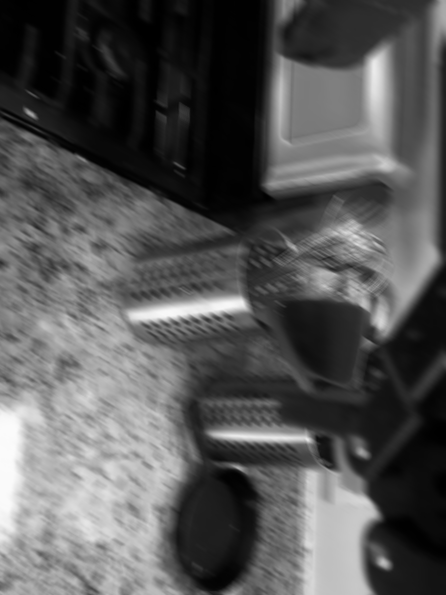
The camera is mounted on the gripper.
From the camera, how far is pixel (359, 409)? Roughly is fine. Roughly 11 cm from the viewpoint.
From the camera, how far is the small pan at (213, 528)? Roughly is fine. It's roughly 78 cm from the lens.
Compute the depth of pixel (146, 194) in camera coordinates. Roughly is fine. Maybe 77 cm.
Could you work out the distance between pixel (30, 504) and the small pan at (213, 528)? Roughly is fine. Estimated: 28 cm.
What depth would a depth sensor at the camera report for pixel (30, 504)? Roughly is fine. The depth is 59 cm.
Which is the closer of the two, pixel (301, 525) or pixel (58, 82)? Going with pixel (58, 82).
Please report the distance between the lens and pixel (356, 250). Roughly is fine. Close to 70 cm.
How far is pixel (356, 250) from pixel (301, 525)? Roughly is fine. Estimated: 38 cm.
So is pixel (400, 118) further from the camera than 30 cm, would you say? yep
